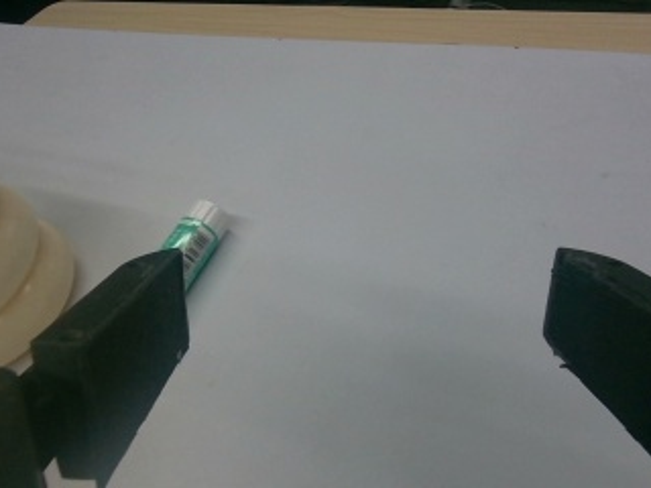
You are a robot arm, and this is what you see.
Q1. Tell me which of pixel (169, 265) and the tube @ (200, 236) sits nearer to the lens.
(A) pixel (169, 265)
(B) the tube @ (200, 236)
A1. A

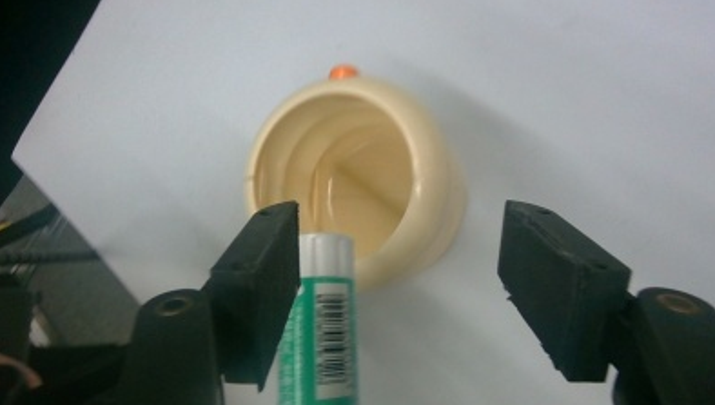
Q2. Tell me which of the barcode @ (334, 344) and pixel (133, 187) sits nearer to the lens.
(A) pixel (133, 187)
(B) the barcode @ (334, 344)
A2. B

